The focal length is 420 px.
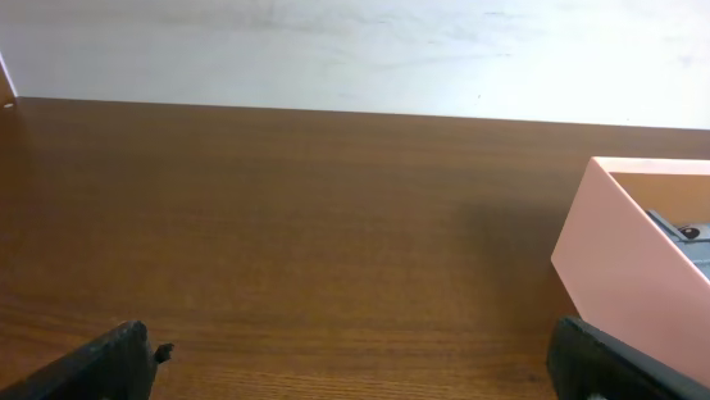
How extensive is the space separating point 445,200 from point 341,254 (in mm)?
134

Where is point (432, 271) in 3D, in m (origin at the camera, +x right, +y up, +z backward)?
(0.064, -0.059, -0.345)

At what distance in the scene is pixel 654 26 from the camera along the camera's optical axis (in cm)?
52.3

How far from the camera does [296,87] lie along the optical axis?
1.976ft

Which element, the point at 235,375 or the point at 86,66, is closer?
the point at 235,375

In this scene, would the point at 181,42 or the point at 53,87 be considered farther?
the point at 53,87

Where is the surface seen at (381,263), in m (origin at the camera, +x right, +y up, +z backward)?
(0.022, -0.053, -0.352)

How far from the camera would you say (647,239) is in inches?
9.49

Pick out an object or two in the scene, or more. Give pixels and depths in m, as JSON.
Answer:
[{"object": "container", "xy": [610, 276], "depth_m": 0.274}, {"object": "pale wall", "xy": [354, 26], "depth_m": 0.550}]

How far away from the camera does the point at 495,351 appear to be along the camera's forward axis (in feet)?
0.924

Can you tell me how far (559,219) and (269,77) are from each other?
16.65 inches

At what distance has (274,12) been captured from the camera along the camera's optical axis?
0.547 m

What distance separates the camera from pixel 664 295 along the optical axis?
22.6 cm

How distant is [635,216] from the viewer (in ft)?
0.831

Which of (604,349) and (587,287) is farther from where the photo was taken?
(587,287)

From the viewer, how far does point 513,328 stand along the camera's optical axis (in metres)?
0.298

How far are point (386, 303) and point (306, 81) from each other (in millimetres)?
386

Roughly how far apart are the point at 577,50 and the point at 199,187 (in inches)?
20.02
